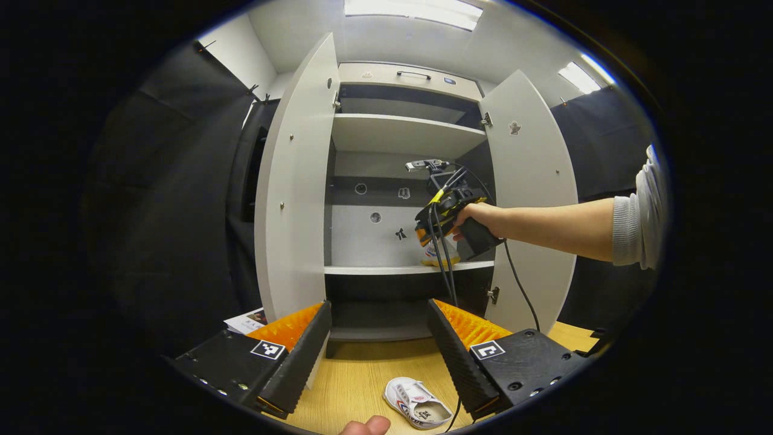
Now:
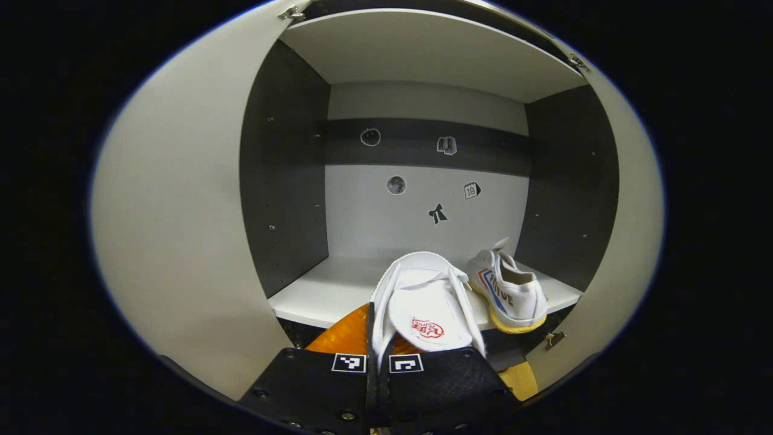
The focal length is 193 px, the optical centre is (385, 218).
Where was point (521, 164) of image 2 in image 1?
hidden
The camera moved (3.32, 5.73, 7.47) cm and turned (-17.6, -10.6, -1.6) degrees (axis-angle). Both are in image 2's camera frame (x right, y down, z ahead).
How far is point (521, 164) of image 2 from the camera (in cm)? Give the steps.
Same point in image 1: hidden, so can't triangulate
Depth ~ 36.3 cm
